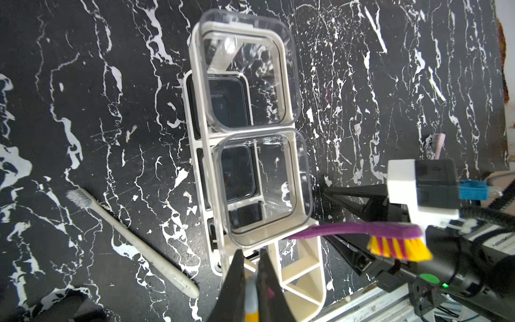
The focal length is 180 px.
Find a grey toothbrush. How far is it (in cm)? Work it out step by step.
Pixel: (133, 242)
Opposite edges: (72, 190), (199, 294)
Span in the image = √((199 − 72)² + (294 − 190)²) = 164 px
Real span ≈ 18.1 cm
Depth = focal length × real span ÷ span in the image = 180 × 18.1 ÷ 164 = 19.9 cm
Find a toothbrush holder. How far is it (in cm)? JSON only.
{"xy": [311, 278], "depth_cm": 15.3}
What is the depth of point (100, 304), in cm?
20.6
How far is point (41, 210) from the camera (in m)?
0.189
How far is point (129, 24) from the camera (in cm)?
20.8
